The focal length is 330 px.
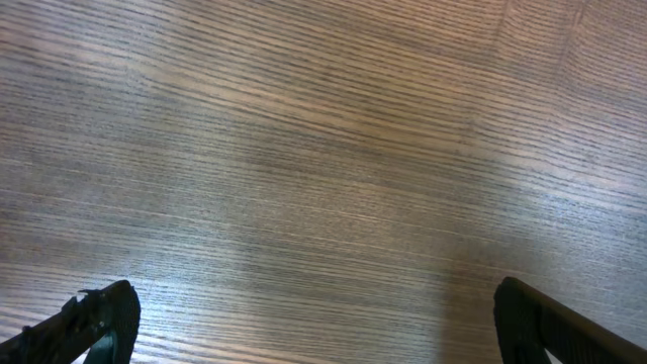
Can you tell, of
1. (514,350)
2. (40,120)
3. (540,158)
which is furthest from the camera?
(540,158)

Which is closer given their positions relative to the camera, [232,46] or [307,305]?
[232,46]

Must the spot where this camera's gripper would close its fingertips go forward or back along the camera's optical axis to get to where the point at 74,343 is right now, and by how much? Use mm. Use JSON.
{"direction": "back", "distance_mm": 29}

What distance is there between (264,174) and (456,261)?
0.367 ft

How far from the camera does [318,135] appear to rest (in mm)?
159

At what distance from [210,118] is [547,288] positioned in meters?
0.203

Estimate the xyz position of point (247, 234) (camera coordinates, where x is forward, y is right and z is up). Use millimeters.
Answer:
(165, -39, -26)

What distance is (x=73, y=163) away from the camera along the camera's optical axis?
6.01 inches

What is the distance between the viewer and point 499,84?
0.162 metres

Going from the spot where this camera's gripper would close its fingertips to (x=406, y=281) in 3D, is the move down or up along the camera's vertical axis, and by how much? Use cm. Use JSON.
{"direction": "down", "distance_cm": 1.9}

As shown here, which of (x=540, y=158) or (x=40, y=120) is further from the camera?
(x=540, y=158)

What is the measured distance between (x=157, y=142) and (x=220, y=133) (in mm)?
30

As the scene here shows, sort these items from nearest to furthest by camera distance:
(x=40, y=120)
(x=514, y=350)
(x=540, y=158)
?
(x=514, y=350) < (x=40, y=120) < (x=540, y=158)

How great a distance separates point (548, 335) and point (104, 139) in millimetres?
180

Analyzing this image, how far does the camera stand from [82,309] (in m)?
0.073

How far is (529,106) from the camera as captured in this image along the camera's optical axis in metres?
0.165

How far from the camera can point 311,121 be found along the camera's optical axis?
0.158m

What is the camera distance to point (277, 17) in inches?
5.86

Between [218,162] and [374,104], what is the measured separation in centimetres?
8.0

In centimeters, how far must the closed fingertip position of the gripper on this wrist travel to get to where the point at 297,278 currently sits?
7.9

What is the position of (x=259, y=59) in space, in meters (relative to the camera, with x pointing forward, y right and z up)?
(0.151, -0.030, 0.057)

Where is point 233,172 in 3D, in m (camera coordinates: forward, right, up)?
(0.159, -0.044, 0.005)

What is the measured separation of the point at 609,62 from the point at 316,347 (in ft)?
0.696

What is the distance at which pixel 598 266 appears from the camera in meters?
0.184

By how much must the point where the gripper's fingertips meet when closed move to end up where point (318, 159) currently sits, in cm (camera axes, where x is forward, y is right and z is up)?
(6.6, -0.2, 4.5)

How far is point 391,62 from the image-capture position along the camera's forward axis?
0.156 meters

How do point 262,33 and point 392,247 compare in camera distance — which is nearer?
point 262,33
